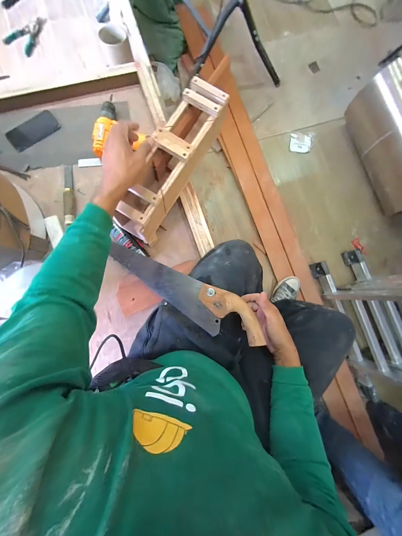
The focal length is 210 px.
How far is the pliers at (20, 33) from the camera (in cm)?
105.9
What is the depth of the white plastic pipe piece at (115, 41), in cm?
84.2
